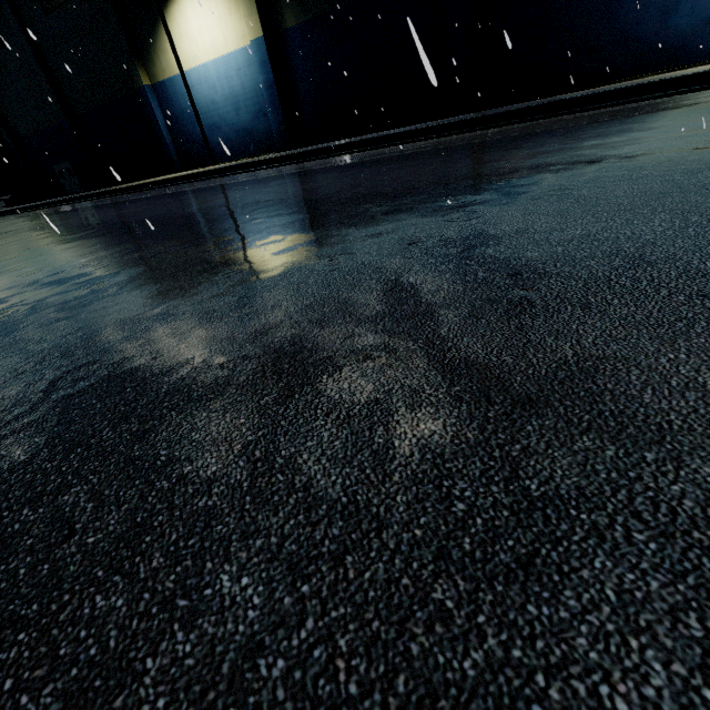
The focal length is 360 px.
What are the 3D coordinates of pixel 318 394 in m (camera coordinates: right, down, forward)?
(-0.09, 0.10, 0.93)

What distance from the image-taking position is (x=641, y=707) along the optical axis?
1.23ft

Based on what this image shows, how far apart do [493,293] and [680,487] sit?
31.5 inches

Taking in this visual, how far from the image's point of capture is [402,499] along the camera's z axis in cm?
63

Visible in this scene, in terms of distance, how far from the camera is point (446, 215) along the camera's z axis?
226 centimetres

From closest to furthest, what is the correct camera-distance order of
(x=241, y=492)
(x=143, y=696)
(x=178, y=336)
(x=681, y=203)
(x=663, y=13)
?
(x=143, y=696)
(x=241, y=492)
(x=178, y=336)
(x=681, y=203)
(x=663, y=13)

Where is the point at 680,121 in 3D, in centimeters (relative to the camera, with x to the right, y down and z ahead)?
(348, -250, 380)

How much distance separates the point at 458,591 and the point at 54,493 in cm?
88

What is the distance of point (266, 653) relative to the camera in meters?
0.48

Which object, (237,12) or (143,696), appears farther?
(237,12)

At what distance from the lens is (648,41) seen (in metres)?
12.7

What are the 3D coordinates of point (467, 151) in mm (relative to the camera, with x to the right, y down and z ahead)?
(1627, -2941, 5129)

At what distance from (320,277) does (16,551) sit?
1355 millimetres

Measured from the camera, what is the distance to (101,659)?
19.9 inches

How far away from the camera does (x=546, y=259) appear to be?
1401mm

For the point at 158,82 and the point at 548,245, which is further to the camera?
the point at 158,82

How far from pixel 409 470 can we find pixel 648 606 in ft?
1.20

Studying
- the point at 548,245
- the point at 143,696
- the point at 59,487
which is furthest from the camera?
the point at 548,245

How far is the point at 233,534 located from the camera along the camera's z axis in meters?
0.64

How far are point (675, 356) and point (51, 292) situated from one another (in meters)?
3.33

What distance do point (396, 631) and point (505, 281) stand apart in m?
1.16

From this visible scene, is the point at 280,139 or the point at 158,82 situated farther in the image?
the point at 158,82

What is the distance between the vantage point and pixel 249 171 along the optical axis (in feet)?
38.8
